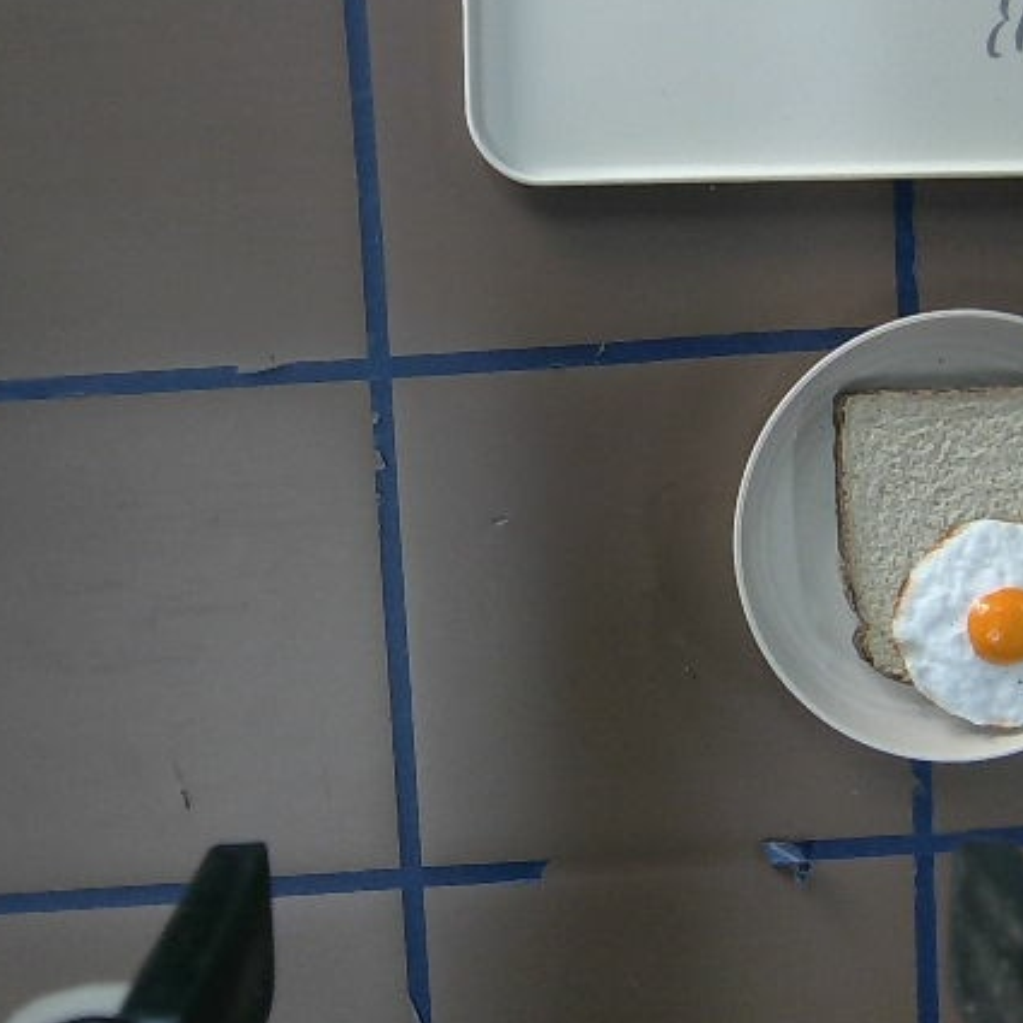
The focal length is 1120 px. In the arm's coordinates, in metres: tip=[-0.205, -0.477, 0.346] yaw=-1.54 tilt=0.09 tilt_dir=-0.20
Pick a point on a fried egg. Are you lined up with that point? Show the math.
Fried egg: pixel (997, 617)
Spot straight below the gripper: (533, 574)
Error right in the image: about 0.200 m
Error up in the image: about -0.020 m
Image right, in the arm's axes = (cos(yaw), sin(yaw)) = (cos(-1.54), sin(-1.54)) = (0.031, -1.000)
Image up, in the arm's axes = (-sin(yaw), cos(yaw)) = (1.000, 0.031)
Move = error right * image right + error up * image up = 0.200 * (0.031, -1.000) + (-0.020) * (1.000, 0.031) = (-0.014, -0.201) m
Target = tip + move = (-0.205, -0.477) + (-0.014, -0.201) = (-0.219, -0.678) m
Distance to move = sqrt((-0.014)^2 + (-0.201)^2) = 0.201 m
Lined up (within 0.02 m)? 0.201 >= 0.02, so no
